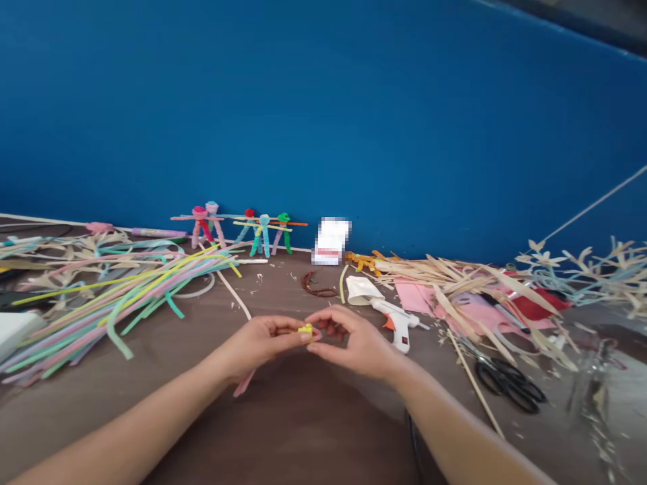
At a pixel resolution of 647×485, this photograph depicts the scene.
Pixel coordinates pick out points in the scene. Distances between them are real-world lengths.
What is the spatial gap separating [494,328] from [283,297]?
449 mm

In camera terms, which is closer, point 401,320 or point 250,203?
point 401,320

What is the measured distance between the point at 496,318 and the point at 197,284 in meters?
0.637

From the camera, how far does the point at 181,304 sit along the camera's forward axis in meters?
0.370

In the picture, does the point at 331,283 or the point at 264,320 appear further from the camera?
the point at 331,283

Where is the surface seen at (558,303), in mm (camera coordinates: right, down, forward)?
(496, 171, 476)

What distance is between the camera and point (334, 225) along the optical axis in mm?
507

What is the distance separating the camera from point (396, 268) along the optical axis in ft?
1.861

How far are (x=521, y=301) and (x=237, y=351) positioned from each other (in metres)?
0.666

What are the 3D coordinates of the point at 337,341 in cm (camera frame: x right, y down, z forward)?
(1.9, 18.1, 30.4)

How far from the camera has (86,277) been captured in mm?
359

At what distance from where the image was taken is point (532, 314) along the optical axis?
0.545 meters

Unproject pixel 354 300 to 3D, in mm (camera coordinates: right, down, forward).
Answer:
(63, 156, 446)

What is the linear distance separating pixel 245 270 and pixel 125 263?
21.3 centimetres

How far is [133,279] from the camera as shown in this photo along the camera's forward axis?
34.7 cm

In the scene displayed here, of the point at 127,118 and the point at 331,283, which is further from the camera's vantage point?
the point at 127,118

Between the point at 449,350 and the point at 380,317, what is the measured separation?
13.6 centimetres

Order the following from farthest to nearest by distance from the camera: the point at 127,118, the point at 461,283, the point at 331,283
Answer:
the point at 127,118 > the point at 461,283 > the point at 331,283

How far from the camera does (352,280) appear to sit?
47.1 cm

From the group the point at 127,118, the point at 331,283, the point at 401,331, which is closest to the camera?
the point at 401,331

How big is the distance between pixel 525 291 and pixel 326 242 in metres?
0.486

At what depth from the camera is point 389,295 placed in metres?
0.499

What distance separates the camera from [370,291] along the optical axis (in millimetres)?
453
